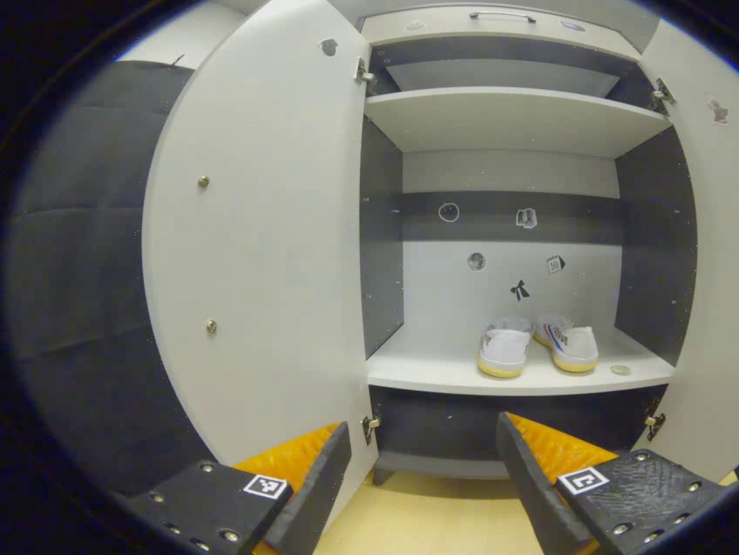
> What's the camera's distance to the spot at pixel (539, 284)? A rough figure will do. Tell me briefly.
Looks like 50 cm.
> Note to self: check how much farther the spot at pixel (499, 270) is from the camera than the spot at pixel (369, 90). A rough figure will do. Tell me briefly.
Roughly 19 cm.
> What depth would a depth sensor at the camera report for the spot at pixel (574, 164)? A rough figure will do. Tell me briefly.
Looks like 43 cm.
> Out of the spot at pixel (574, 389) and the spot at pixel (503, 283), which one is the farther away? Tell me briefly.
I think the spot at pixel (503, 283).
